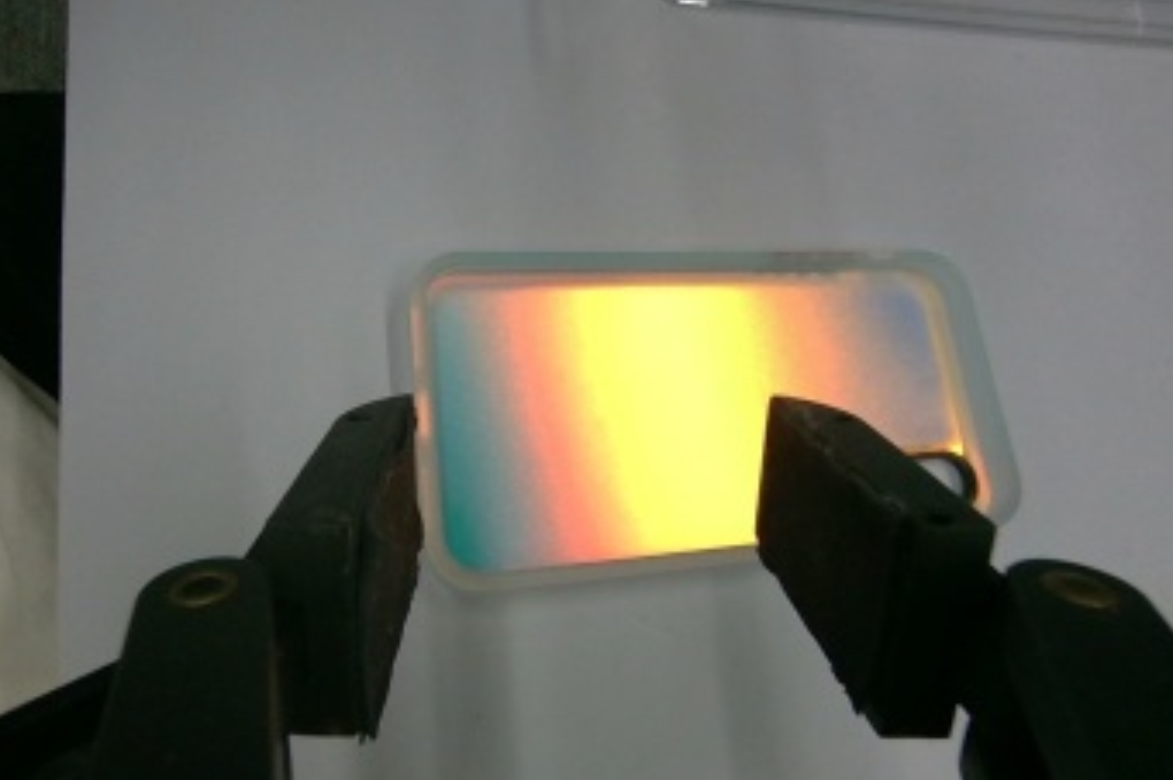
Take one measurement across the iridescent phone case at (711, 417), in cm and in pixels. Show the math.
Physical span ≈ 7.5 cm
Opposite edges: (693, 252), (727, 553)
Span in the image = √((727 - 693)² + (553 - 252)²) = 303 px
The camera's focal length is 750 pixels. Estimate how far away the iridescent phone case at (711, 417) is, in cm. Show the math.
Distance from the camera = focal length · physical span / span in the image = 750 · 7.5 / 303 = 18.6 cm
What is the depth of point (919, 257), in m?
0.20
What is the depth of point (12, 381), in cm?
21.9
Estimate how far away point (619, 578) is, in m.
0.17
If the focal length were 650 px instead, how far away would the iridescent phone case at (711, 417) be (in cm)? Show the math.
Distance from the camera = focal length · physical span / span in the image = 650 · 7.5 / 303 = 16.1 cm
